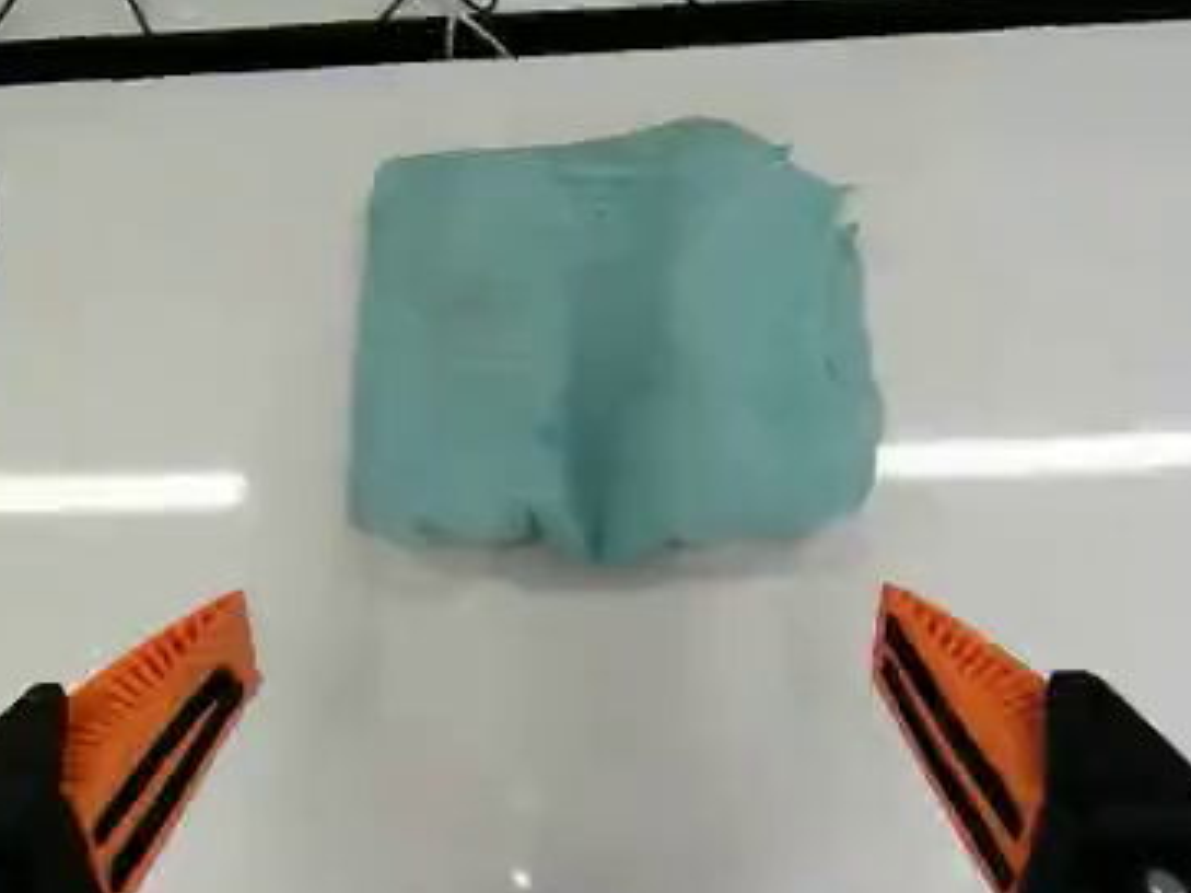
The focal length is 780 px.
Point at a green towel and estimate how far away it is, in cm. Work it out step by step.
Position in the image: (615, 366)
Opposite edges: (355, 381), (862, 312)
Span in the image = √((862 - 355)² + (381 - 312)²) = 512 px
Physical span ≈ 21.0 cm
Depth = focal length × physical span / span in the image = 780 × 21.0 / 512 = 32.0 cm
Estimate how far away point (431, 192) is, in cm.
34.0
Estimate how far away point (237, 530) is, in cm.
30.5
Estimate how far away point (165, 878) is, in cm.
25.2
